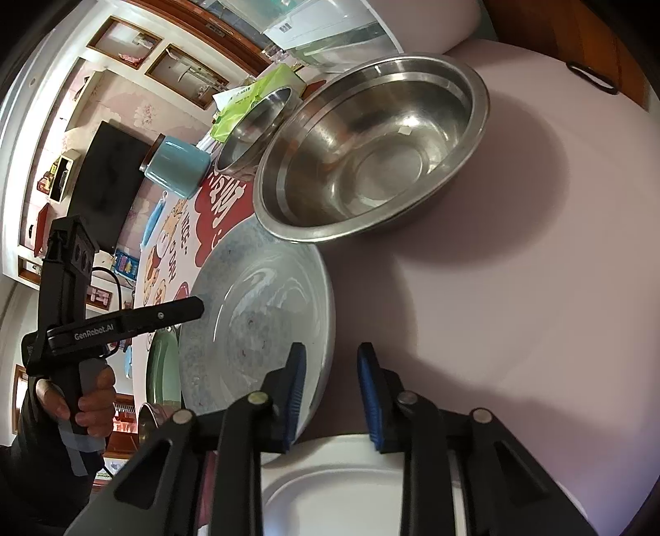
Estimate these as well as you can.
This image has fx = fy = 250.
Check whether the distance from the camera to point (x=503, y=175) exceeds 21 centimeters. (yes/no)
no
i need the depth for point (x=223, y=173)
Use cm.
about 20.0 centimeters
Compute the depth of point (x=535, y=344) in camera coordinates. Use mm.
about 80 millimeters
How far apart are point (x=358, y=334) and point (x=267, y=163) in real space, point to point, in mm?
about 130 millimeters
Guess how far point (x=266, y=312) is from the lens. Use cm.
about 17.6 centimeters
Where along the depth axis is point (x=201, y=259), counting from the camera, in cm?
about 30.3 centimeters
